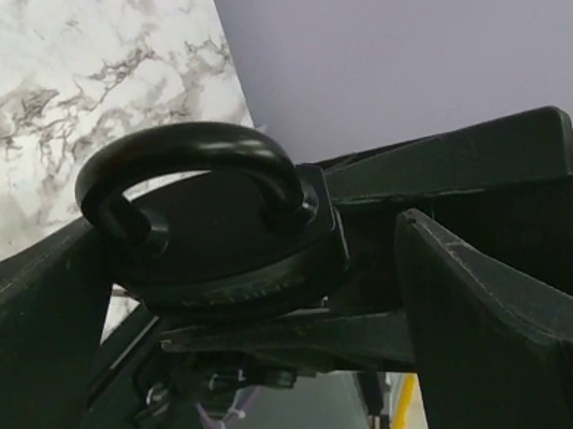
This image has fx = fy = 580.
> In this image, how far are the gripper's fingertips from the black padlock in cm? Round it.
2 centimeters
